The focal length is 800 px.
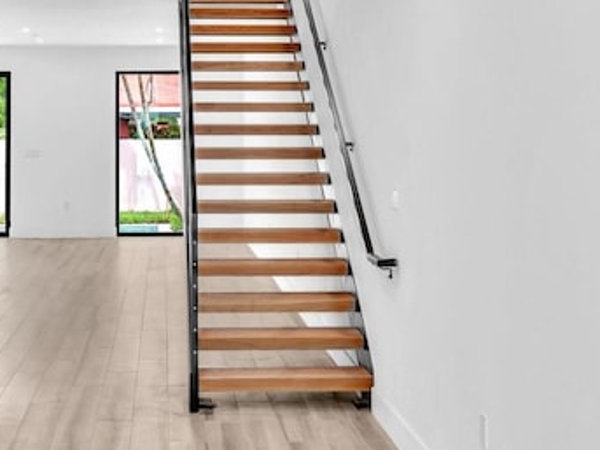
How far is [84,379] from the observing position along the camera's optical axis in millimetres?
4632

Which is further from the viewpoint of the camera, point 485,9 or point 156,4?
point 156,4

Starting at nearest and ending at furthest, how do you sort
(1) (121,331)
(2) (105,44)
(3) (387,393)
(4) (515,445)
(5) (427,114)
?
(4) (515,445)
(5) (427,114)
(3) (387,393)
(1) (121,331)
(2) (105,44)

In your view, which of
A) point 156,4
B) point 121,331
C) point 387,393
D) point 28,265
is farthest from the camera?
point 28,265

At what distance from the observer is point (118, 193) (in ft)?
35.8

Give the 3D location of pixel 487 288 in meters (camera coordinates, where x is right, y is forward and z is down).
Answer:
(0.62, 2.82, 0.20)

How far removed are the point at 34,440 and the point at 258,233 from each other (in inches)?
67.9

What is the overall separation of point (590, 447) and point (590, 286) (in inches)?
16.4

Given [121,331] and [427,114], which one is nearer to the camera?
[427,114]

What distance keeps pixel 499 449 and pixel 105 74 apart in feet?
29.7

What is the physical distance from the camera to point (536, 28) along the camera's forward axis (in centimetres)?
241

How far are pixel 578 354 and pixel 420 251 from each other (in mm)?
1302

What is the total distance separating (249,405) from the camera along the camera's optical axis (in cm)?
436

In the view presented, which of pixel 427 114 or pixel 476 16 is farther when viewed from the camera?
pixel 427 114

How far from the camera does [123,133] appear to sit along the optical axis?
1094cm

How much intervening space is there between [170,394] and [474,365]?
202cm

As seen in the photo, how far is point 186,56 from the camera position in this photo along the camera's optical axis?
5703 mm

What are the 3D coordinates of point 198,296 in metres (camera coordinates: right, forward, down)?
(-0.57, 4.46, 0.40)

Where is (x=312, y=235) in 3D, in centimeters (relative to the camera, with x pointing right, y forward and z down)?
(7, 493, 6)

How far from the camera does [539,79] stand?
2.39m

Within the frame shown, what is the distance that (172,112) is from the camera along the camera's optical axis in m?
11.0

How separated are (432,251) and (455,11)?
963 mm

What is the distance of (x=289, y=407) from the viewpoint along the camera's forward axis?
4.35 m
